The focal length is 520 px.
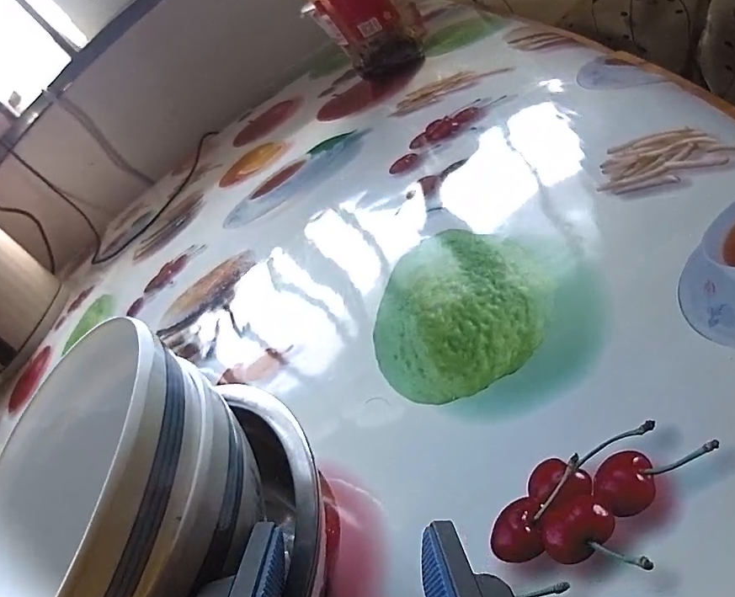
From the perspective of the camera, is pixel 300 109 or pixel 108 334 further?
pixel 300 109

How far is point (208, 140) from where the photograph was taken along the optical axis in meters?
0.662

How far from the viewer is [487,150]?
265 millimetres

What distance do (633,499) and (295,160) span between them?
360 millimetres

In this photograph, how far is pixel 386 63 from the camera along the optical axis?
424 mm

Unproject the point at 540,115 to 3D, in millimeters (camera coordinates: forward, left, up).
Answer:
(261, -93, 103)

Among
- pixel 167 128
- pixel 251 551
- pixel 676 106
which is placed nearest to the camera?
pixel 251 551

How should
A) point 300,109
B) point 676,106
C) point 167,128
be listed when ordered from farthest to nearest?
point 167,128, point 300,109, point 676,106

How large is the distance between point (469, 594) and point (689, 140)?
0.207 metres

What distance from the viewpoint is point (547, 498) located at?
129 mm

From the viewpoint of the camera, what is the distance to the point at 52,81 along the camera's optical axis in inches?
23.16

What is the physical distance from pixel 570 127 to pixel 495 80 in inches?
4.06

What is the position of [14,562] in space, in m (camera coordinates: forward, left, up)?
(0.120, 0.113, -0.077)

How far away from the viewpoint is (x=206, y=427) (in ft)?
0.349

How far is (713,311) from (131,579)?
171 millimetres

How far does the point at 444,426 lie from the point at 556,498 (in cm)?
4.7

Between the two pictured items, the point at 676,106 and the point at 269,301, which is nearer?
the point at 676,106

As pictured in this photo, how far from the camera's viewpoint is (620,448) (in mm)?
127

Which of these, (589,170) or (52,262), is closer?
(589,170)

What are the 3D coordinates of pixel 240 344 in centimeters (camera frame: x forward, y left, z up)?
(26.4, 6.6, -2.3)

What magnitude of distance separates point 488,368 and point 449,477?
40 millimetres

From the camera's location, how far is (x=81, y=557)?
7.2 cm

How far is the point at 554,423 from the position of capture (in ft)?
0.472
